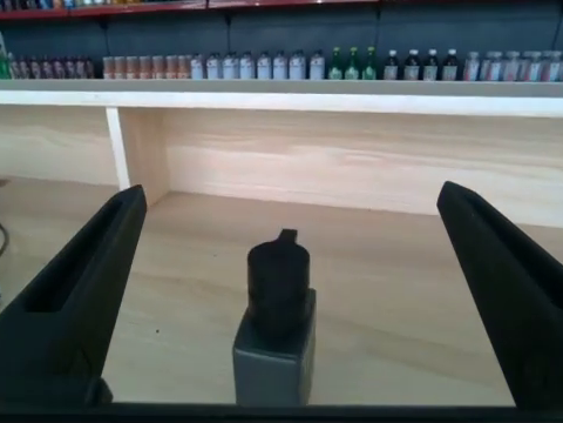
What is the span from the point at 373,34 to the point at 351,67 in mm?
188

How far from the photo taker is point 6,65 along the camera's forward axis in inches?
77.39

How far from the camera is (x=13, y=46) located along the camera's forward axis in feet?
7.028

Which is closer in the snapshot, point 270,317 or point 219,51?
point 270,317

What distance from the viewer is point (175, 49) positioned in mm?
1993

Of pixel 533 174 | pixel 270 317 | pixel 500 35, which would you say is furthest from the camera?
pixel 500 35

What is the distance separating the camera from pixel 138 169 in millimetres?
499

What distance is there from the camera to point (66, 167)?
564mm

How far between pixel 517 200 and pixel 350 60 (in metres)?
1.505

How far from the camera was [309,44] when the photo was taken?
184.4 centimetres

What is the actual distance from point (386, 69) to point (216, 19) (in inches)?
34.11

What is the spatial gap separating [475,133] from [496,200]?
0.279 feet

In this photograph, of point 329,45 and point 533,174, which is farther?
point 329,45

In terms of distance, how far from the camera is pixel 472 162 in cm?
42.1

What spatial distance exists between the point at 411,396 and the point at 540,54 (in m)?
1.738

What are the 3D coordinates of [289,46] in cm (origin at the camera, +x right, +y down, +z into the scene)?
(3.6, -80.6, 186.7)

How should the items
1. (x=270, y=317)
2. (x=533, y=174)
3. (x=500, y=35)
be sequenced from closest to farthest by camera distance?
(x=270, y=317)
(x=533, y=174)
(x=500, y=35)

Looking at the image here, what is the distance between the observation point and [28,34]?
2091 mm

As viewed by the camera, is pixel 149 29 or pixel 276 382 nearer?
pixel 276 382

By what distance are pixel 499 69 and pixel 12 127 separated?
1.637 metres

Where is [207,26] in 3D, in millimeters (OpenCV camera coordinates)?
(-374, -928, 1900)

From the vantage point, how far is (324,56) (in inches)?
72.00

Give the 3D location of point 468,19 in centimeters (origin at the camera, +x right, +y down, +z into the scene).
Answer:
(79.1, -81.3, 163.8)
